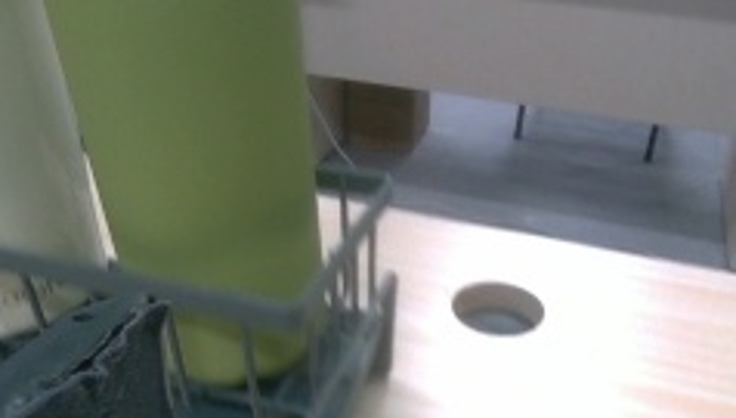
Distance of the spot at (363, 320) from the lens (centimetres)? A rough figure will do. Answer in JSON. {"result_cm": 27}
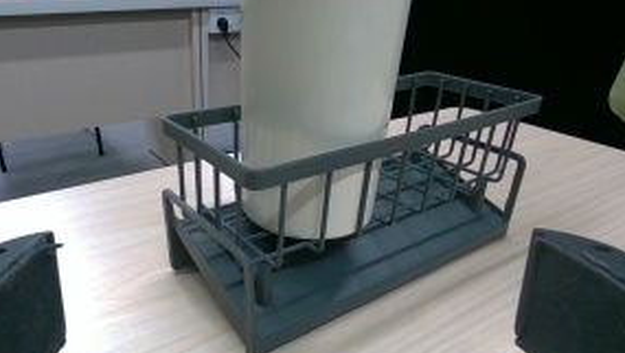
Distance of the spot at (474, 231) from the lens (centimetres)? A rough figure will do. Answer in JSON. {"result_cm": 35}
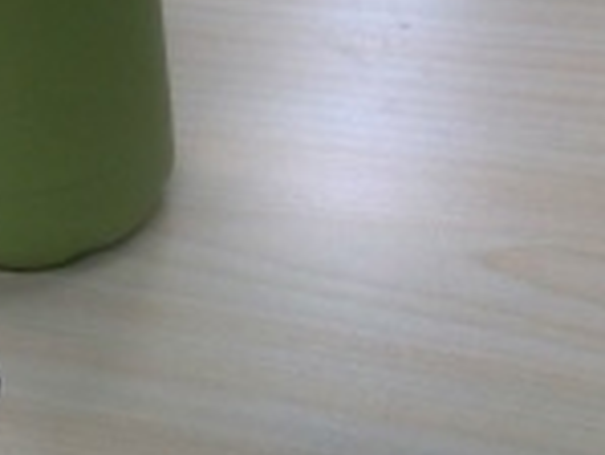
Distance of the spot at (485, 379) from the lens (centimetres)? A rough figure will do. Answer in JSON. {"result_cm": 18}
